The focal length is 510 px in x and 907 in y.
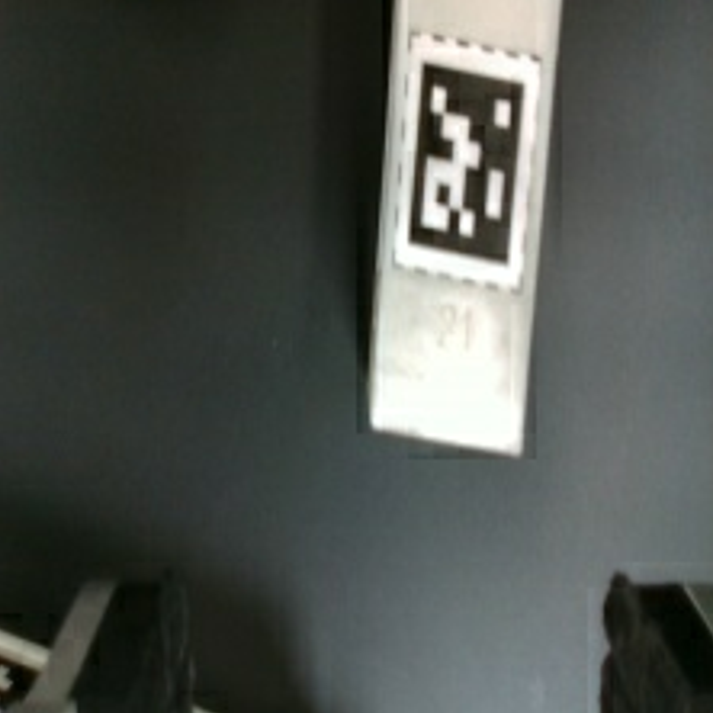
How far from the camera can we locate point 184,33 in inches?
4.92

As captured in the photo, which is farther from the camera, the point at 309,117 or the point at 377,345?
the point at 309,117

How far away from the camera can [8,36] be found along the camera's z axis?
0.12 meters

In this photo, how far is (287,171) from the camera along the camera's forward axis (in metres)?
0.13

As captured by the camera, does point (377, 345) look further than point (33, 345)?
No

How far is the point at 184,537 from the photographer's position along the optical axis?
0.13 metres

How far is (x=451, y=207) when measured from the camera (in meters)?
0.10

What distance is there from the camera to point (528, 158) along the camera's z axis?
0.316 feet

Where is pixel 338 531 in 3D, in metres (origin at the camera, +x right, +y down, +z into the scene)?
(-0.005, 0.026, 0.132)

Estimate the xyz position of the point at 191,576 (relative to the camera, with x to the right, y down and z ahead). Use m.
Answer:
(-0.043, 0.032, 0.132)

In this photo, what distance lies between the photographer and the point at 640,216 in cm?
12.8

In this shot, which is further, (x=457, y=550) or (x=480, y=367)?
(x=457, y=550)

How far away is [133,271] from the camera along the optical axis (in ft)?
0.42

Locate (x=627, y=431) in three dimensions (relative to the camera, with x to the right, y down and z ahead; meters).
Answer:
(0.070, 0.011, 0.131)

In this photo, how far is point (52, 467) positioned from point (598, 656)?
144mm

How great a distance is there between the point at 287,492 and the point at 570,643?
77 millimetres

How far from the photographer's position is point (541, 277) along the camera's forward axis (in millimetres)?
129

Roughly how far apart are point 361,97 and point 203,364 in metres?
0.06

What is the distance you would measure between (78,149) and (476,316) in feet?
0.33
